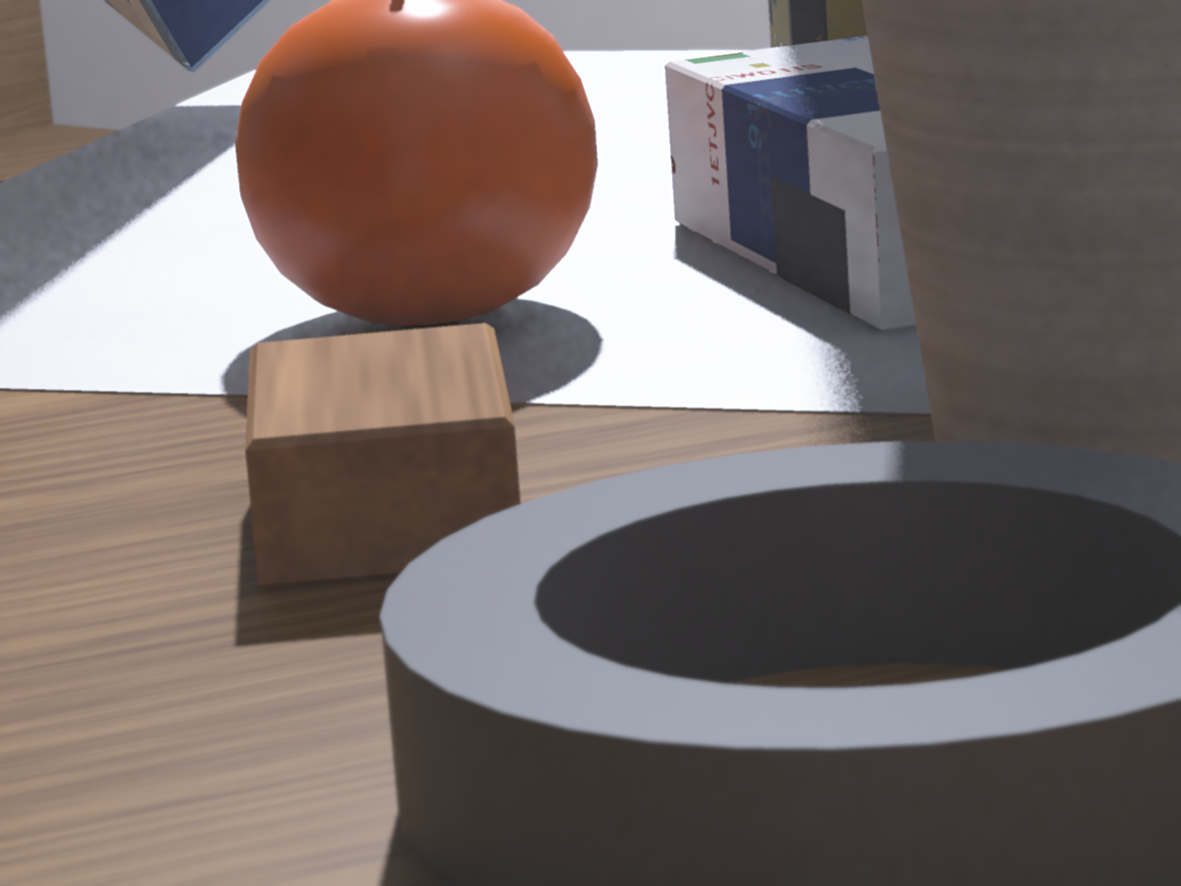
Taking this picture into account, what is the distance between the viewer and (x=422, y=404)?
20.61 inches

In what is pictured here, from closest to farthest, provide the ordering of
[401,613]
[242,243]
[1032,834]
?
[1032,834], [401,613], [242,243]

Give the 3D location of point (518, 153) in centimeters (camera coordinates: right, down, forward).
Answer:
(-1.2, -4.9, 63.1)

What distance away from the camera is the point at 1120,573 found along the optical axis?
17.68 inches

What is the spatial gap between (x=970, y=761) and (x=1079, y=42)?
153 millimetres

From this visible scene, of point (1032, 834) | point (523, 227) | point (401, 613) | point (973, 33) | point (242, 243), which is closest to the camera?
point (1032, 834)

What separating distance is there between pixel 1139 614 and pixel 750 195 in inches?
9.66

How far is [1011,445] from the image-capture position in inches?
18.70

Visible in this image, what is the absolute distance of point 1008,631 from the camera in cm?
46.4

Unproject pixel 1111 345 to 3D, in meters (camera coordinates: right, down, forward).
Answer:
(0.072, -0.014, 0.515)

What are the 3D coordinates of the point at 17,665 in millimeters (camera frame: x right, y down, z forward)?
(-76, 30, 494)

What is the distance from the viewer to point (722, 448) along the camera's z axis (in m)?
0.57

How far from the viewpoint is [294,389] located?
0.54 m

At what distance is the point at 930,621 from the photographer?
46.8 cm

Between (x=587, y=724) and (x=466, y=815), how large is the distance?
23 mm

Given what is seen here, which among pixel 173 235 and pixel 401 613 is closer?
pixel 401 613

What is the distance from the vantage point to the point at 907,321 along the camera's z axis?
0.63 meters

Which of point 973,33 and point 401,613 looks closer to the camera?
point 401,613

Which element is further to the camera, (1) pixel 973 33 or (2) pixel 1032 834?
(1) pixel 973 33

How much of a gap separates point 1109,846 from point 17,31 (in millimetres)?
4618

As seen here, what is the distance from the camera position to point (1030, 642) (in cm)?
46.2

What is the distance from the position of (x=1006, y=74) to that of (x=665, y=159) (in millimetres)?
283

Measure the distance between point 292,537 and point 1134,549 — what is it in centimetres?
12.7
